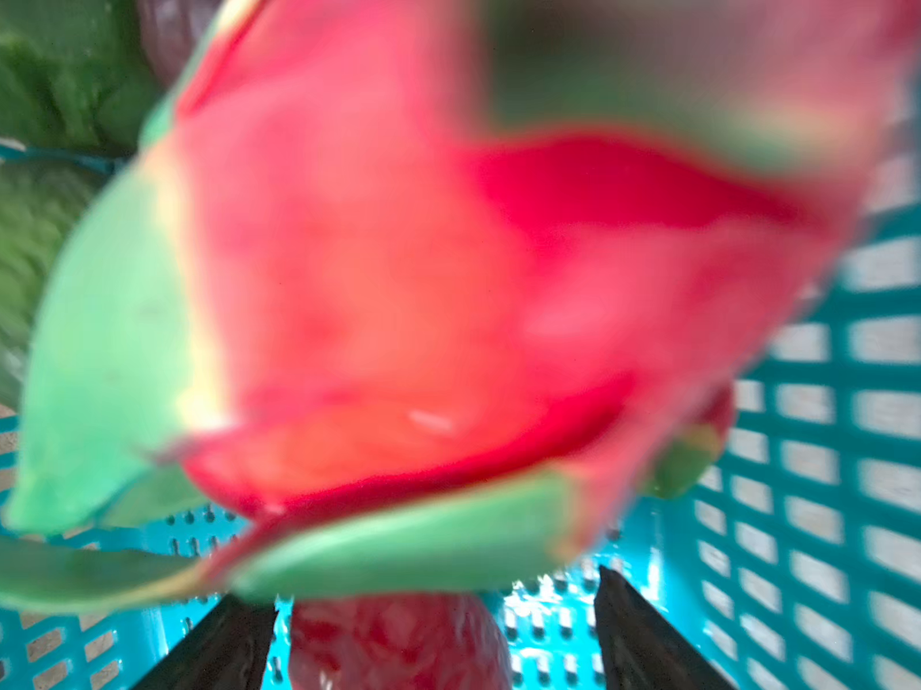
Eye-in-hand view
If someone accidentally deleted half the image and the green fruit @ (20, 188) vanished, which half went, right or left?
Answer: Left.
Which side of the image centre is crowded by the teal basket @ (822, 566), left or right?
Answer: Right.
